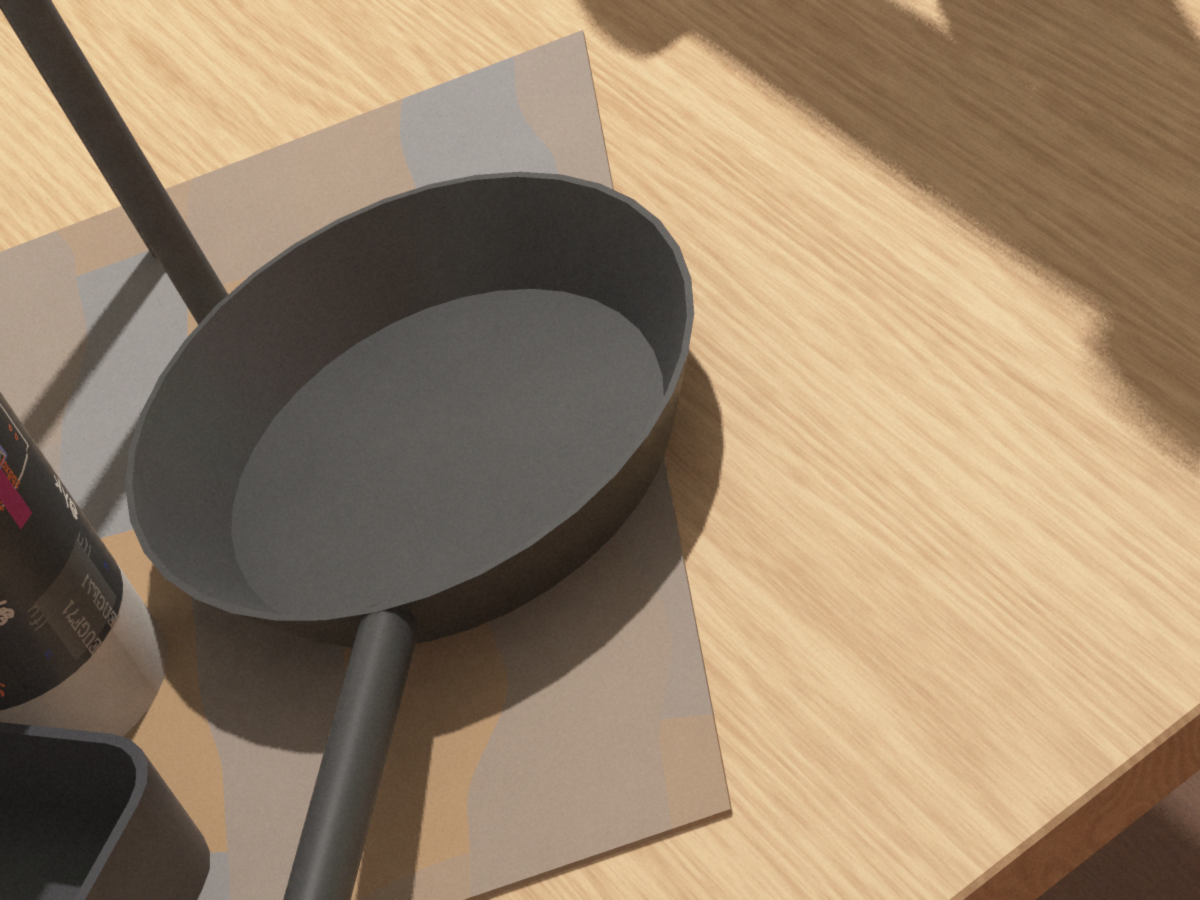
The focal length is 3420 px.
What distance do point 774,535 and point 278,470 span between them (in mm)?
231

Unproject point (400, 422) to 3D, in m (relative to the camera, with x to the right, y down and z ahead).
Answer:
(-0.081, -0.011, 1.383)

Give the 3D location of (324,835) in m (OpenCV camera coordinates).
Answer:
(-0.092, 0.129, 1.146)

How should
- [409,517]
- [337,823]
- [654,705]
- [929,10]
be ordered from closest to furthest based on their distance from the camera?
[337,823]
[654,705]
[409,517]
[929,10]

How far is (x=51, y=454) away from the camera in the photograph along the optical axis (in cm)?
145.9

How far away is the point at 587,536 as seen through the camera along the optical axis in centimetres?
127.4

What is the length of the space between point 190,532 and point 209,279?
5.89 inches

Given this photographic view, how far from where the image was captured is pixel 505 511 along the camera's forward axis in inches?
52.07

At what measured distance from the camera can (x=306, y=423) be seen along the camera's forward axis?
140.4 cm

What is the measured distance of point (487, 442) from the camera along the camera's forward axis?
4.445 ft

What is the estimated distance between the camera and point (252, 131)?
62.09 inches

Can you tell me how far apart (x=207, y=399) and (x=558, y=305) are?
149 millimetres

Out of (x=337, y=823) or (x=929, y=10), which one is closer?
(x=337, y=823)

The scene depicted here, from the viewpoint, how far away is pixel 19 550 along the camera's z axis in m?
1.257

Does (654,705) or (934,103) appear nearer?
(654,705)

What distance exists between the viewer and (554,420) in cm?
134.9

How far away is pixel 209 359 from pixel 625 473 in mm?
226
